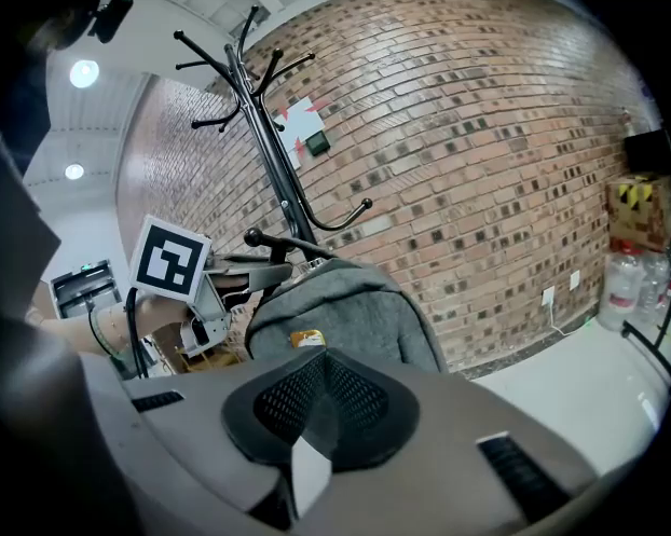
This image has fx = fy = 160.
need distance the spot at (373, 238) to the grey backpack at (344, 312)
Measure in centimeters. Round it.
about 55 centimeters

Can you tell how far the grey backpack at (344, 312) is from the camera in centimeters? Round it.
about 17 centimeters

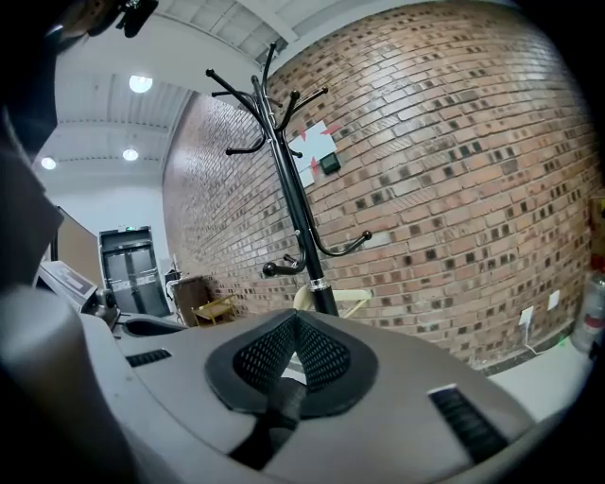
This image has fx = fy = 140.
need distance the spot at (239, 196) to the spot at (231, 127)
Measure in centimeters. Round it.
about 76 centimeters

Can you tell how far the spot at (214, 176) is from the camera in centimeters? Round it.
about 135 centimeters

